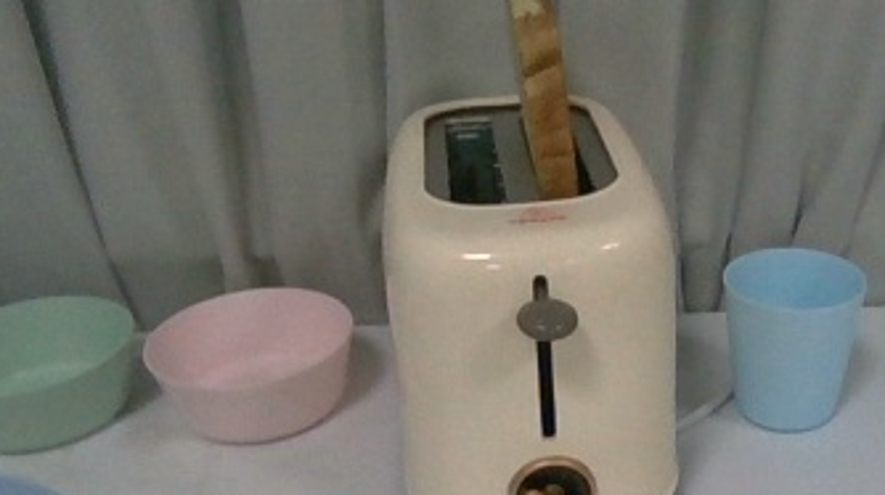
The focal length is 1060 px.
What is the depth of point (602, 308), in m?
0.442
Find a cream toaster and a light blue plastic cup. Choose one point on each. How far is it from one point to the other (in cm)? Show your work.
Cream toaster: at (531, 300), depth: about 43.2 cm
Light blue plastic cup: at (801, 358), depth: about 55.9 cm
Difference in the image plane: about 14.2 cm
Depth difference = 55.9 - 43.2 = 12.7 cm
Straight-line distance = sqrt(difference in the image plane^2 + depth difference^2) = sqrt(14.2^2 + 12.7^2) = 19.1 cm
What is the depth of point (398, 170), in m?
0.510
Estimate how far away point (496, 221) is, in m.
0.443
